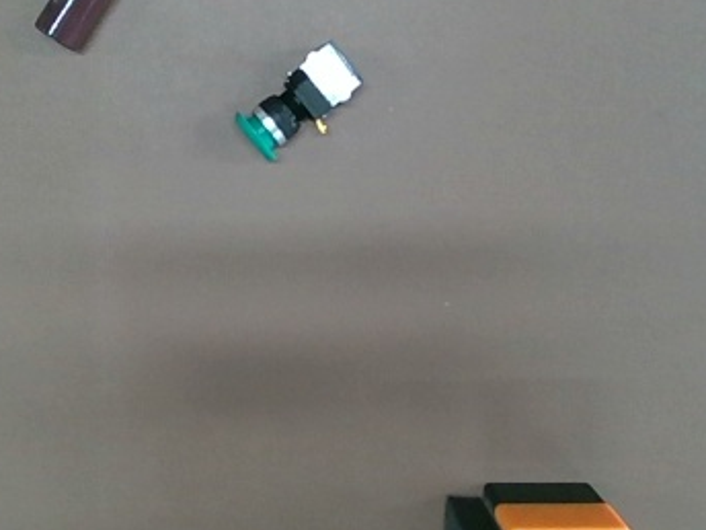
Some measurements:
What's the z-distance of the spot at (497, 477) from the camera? 57.3 cm.
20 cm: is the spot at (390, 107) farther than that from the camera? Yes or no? Yes.
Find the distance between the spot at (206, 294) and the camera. 53.0 cm.
